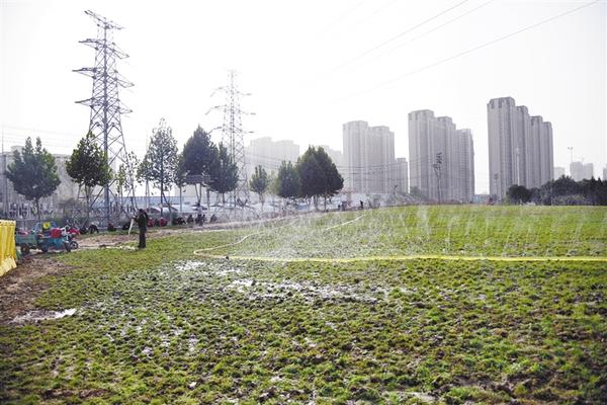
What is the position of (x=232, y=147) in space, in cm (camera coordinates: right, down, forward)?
(-970, -750, 6119)

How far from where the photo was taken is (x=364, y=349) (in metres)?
7.34

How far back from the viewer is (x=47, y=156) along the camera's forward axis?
47094mm

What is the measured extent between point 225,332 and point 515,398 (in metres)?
5.27

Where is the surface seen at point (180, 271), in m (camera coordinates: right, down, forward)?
(-4.35, 2.45, 15.94)

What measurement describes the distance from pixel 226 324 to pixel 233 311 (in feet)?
3.18

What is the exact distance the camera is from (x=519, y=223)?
25.9 m

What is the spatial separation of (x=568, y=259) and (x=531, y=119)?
51.3 metres

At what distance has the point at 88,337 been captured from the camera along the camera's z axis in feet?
29.1

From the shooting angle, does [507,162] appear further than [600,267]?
Yes

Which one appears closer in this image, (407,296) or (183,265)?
(407,296)

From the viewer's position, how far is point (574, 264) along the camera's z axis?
36.1 ft

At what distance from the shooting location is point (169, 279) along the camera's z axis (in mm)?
14414

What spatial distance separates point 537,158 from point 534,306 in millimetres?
57637

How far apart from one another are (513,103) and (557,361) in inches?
2142

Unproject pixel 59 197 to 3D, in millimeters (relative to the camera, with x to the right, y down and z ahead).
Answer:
(-41900, -781, 77188)

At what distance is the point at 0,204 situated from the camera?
69.2 meters

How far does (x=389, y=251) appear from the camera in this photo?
1753 centimetres

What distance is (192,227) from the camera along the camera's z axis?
141 feet

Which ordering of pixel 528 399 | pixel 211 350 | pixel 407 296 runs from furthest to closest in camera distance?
pixel 407 296
pixel 211 350
pixel 528 399

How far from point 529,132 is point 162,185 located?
156 feet

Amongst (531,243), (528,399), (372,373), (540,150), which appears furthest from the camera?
(540,150)

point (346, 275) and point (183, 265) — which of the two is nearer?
point (346, 275)
